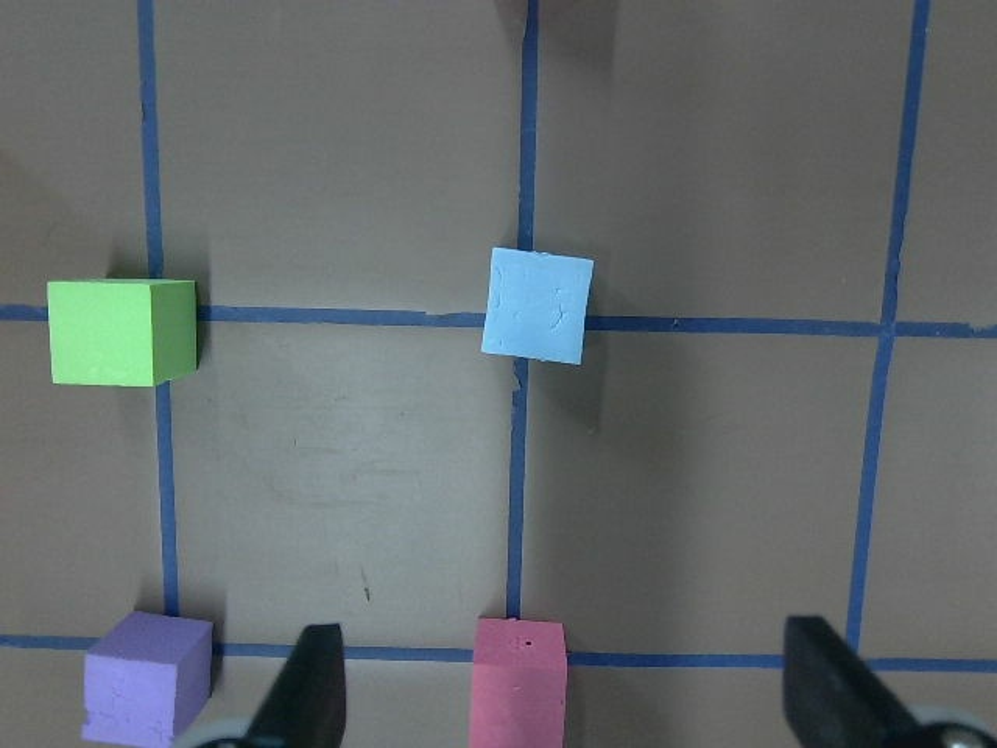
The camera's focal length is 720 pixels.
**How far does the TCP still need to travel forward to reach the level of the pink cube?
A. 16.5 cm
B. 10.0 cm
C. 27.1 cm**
C

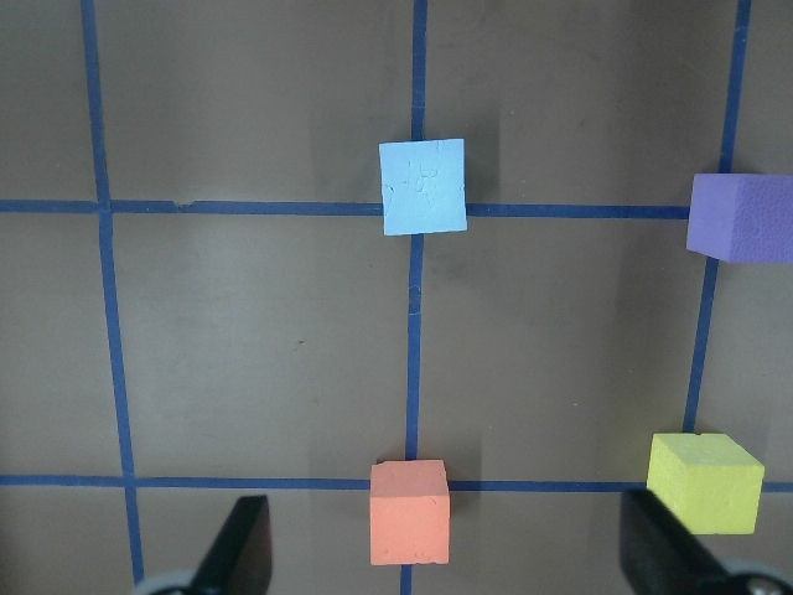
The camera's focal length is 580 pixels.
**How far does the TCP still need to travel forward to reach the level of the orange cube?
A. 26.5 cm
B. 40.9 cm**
A

